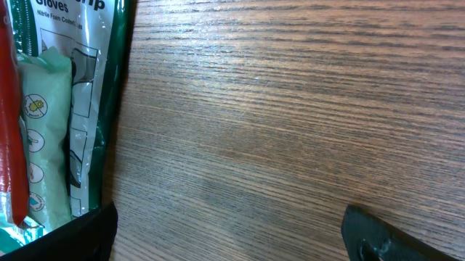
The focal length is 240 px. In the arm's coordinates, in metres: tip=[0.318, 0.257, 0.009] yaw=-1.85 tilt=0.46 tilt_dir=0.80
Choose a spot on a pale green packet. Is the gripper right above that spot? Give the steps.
Pale green packet: pixel (46, 69)
Where the gripper would land: (247, 193)
Offset right in the image ≈ -0.107 m
Offset up in the image ≈ 0.059 m
Image right, in the arm's axes = (cos(yaw), sin(yaw)) = (cos(-1.85), sin(-1.85)) = (-0.276, -0.961)
Image up, in the arm's axes = (-sin(yaw), cos(yaw)) = (0.961, -0.276)
Move = offset right × image right + offset up × image up = -0.107 × (-0.276, -0.961) + 0.059 × (0.961, -0.276) = (0.086, 0.087) m
New position = tip + move = (0.318, 0.257) + (0.086, 0.087) = (0.404, 0.344) m
Length of the move = √(0.086² + 0.087²) = 0.122 m
Lined up (within 0.02 m)? 0.122 ≥ 0.02, so no
